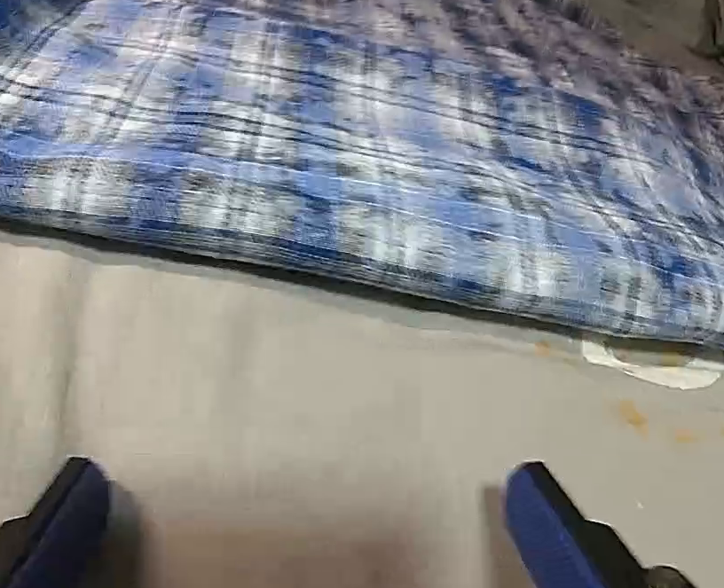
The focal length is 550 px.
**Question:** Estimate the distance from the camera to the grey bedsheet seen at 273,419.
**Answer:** about 11.9 centimetres

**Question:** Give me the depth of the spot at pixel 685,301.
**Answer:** about 17.0 centimetres

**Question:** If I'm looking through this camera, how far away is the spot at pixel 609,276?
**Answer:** about 16.2 centimetres

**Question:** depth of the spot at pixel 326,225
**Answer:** about 14.1 centimetres

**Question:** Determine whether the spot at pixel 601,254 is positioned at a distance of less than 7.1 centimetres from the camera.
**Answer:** no

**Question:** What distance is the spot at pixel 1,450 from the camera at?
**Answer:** about 9.2 centimetres

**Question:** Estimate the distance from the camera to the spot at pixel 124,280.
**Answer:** about 12.8 centimetres

